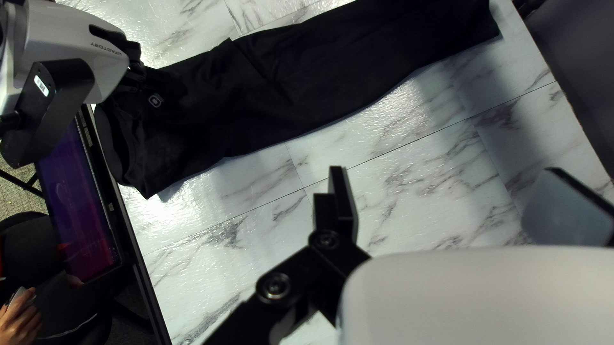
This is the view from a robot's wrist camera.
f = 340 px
(1) Note to self: check how much farther the screen located at (79, 205) is from the camera than the surface at (571, 288). Use a full sentence.
Solution: Along the viewing axis, the screen located at (79, 205) lies beyond the surface at (571, 288) by 0.558m.
(2) What's the camera depth reading for the surface at (131, 197)? Tell me briefly.
Solution: The surface at (131, 197) lies at roughly 0.601m from the camera.
(3) How long would a straight line from the screen located at (79, 205) to the surface at (259, 17) be? Use a full sentence.
Solution: In the real scene, the screen located at (79, 205) and the surface at (259, 17) are separated by 0.484m, point to point.
(4) Let me check the distance from the surface at (155, 19) to the surface at (131, 197). Use a full sentence.
Solution: A straight line from the surface at (155, 19) to the surface at (131, 197) would be 0.340m long.
(5) Checking: how far is the surface at (155, 19) from my camera right now? Use a full sentence.
Solution: From where the picture was taken, the surface at (155, 19) is about 0.640m away.
